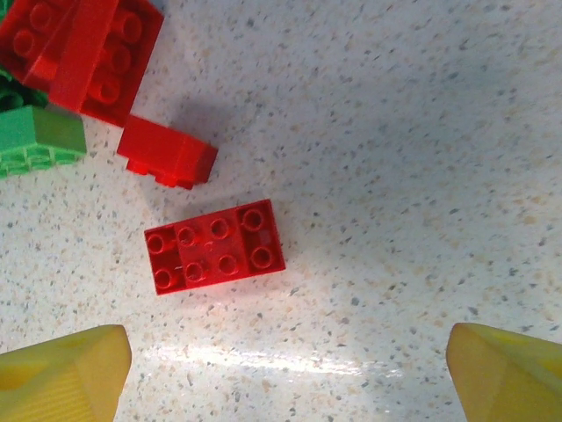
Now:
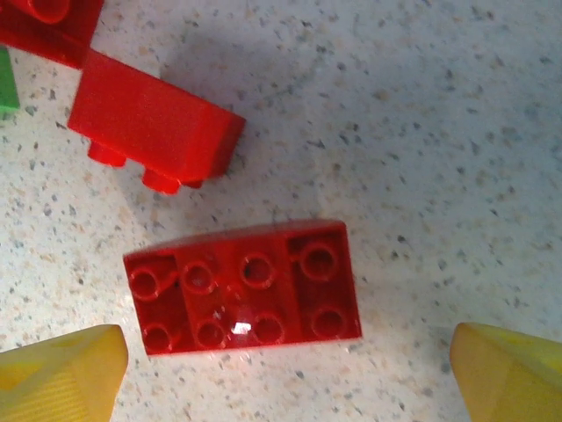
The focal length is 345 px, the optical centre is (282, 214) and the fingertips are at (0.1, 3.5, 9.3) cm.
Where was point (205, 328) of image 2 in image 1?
[190, 268]
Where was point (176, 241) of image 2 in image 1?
[176, 221]
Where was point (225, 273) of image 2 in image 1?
[202, 233]
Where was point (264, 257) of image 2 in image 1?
[223, 219]
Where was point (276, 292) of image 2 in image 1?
[231, 241]
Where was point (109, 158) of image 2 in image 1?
[137, 169]
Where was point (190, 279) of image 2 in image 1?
[182, 238]
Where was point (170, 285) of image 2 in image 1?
[172, 247]
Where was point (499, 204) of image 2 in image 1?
[372, 186]
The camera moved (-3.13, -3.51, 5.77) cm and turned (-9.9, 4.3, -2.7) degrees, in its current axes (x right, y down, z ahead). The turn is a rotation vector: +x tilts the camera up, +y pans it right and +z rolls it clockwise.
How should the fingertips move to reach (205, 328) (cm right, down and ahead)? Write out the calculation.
Match in image 1: (190, 268)
Lens distortion: small
Corrected for the turn = (190, 268) rotated by (9.9, -4.3, 2.7) degrees = (162, 203)
Disparity in y = 203 - 328 = -125 px
Pixels from centre = 203 - 214 = -11 px
Depth = (focal length * move down - pixels from centre * move ahead) / disparity = (345 * (-3.51) - (-11) * 5.77) / (-125) = (-1210.95 - (-63.47)) / (-125) = -1147.48 / (-125) = 9.2 cm
Right of the camera = (x - centre x) * depth / focal length = (205 - 282) * 9.2 / 345 = -2.1 cm
Down from the camera = (y - centre y) * depth / focal length = (328 - 214) * 9.2 / 345 = 3.0 cm
Offset = (right, down, depth) - fingertips = (-2.1, 3.0, 9.2) - (0.1, 3.5, 9.3) = (-2.2, -0.5, -0.1) cm
Is that point where the fingertips would close? maybe
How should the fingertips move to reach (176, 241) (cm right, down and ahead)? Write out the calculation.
Match in image 1: (176, 221)
Lens distortion: small
Corrected for the turn = (176, 221) rotated by (9.9, -4.3, 2.7) degrees = (147, 154)
Disparity in y = 154 - 241 = -87 px
Pixels from centre = 154 - 214 = -60 px
Depth = (focal length * move down - pixels from centre * move ahead) / disparity = (345 * (-3.51) - (-60) * 5.77) / (-87) = (-1210.95 - (-346.2)) / (-87) = -864.75 / (-87) = 9.9 cm
Right of the camera = (x - centre x) * depth / focal length = (176 - 282) * 9.9 / 345 = -3.0 cm
Down from the camera = (y - centre y) * depth / focal length = (241 - 214) * 9.9 / 345 = 0.8 cm
Offset = (right, down, depth) - fingertips = (-3.0, 0.8, 9.9) - (0.1, 3.5, 9.3) = (-3.1, -2.7, 0.6) cm
Is that point where the fingertips would close? no
